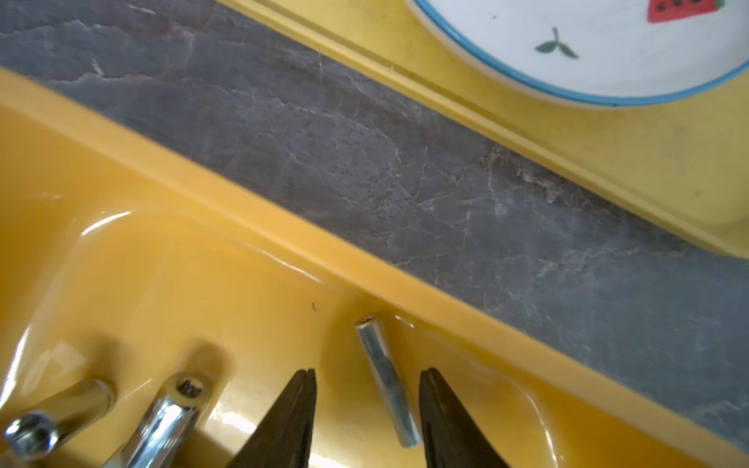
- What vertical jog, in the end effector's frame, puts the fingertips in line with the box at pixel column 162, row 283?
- 24mm up
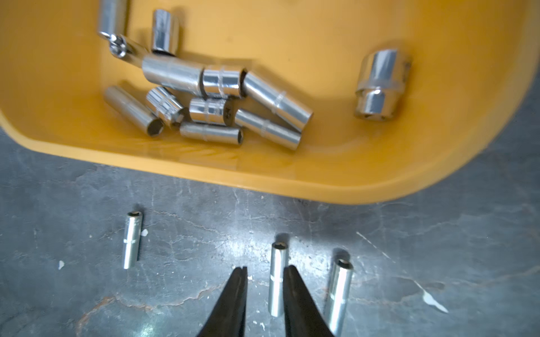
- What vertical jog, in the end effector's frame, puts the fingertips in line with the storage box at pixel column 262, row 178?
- 53mm up
